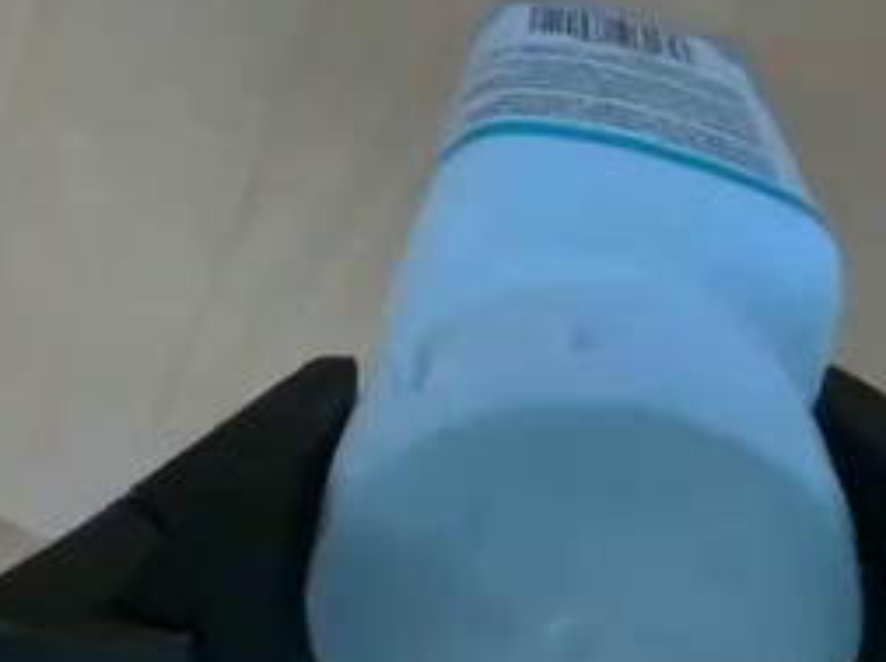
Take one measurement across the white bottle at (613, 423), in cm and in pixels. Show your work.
Actual span ≈ 3.2 cm
Edge pixels: (351, 423), (814, 423)
Span in pixels = 814 − 351 = 463 px
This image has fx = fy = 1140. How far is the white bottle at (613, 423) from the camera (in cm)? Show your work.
Depth = focal length × actual span ÷ span in pixels = 1140 × 3.2 ÷ 463 = 7.9 cm
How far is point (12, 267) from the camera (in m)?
0.168
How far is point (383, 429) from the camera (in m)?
0.077
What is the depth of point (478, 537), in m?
0.075
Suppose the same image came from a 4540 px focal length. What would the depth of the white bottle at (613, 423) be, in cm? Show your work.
Depth = focal length × actual span ÷ span in pixels = 4540 × 3.2 ÷ 463 = 31.4 cm
